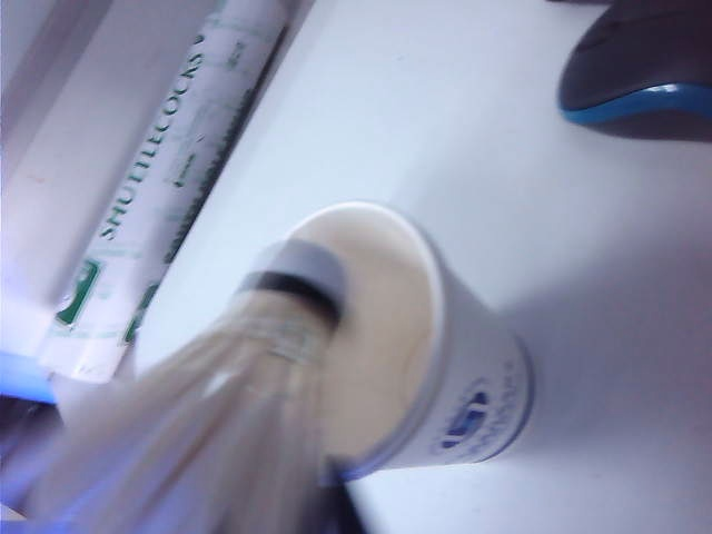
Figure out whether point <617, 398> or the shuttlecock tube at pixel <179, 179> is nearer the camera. Point <617, 398> is nearer the lens.
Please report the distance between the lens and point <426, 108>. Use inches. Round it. Close to 11 in.
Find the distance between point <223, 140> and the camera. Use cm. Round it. It's roughly 49 cm from the lens.
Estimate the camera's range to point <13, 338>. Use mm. Somewhere near 535 mm.
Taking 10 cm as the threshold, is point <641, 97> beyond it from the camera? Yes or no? yes
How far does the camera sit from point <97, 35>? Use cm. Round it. Estimated at 50 cm.
